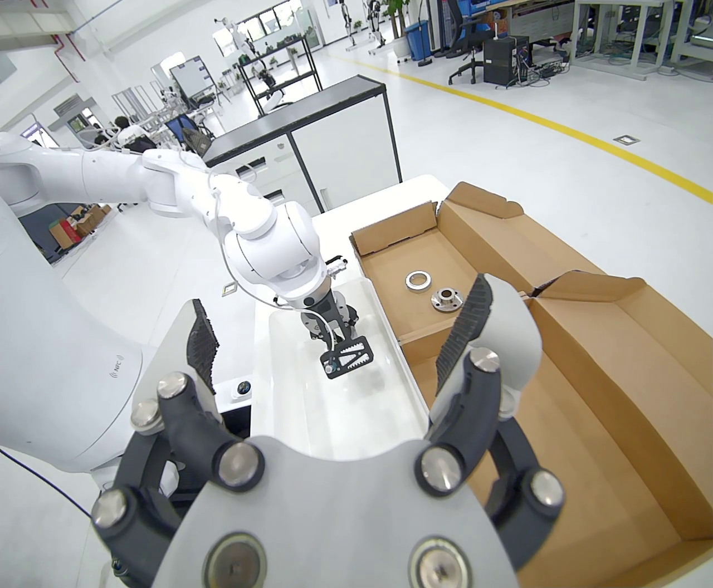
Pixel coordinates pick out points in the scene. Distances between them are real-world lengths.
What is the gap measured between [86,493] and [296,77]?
12.525 ft

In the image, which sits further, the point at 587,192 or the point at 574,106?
the point at 574,106

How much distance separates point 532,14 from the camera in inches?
103.70

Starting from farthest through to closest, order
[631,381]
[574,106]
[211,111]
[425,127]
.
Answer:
[211,111] → [425,127] → [574,106] → [631,381]

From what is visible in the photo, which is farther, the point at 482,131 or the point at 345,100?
the point at 482,131

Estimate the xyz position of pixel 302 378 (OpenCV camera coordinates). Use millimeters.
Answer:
(-77, 177, 496)

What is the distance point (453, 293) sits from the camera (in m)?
0.49

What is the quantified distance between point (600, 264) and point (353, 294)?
4.590 feet

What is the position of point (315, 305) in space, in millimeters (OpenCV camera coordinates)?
(-41, 32, 376)

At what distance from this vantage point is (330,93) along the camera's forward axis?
1.03 m

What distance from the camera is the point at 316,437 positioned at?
416 mm

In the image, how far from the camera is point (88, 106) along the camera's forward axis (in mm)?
4939

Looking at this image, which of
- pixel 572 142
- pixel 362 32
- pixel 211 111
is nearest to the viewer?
pixel 572 142

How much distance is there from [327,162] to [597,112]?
251.5cm

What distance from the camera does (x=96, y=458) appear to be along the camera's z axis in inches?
14.72

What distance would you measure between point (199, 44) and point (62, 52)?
2.63 m

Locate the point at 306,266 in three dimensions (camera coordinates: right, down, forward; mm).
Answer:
(-49, -21, 352)

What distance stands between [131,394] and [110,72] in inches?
301.64

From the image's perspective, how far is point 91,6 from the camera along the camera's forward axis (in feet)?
14.34

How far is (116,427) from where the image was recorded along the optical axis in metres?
0.38

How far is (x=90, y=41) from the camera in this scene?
4647 mm

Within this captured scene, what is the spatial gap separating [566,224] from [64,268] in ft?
17.21

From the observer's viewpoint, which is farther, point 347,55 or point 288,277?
point 347,55
